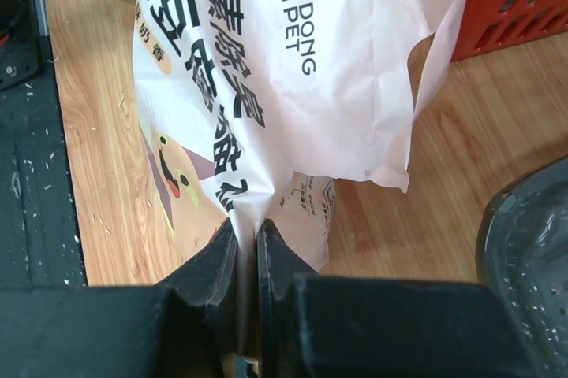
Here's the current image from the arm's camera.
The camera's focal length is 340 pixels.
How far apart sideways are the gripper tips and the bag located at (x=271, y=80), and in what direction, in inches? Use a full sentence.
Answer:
The lateral shift required before the jaws line up with the bag located at (x=271, y=80) is 0.7 inches to the right.
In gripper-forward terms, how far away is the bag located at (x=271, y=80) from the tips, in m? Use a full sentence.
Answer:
To be level with the bag located at (x=271, y=80), the gripper must still advance 0.055 metres.
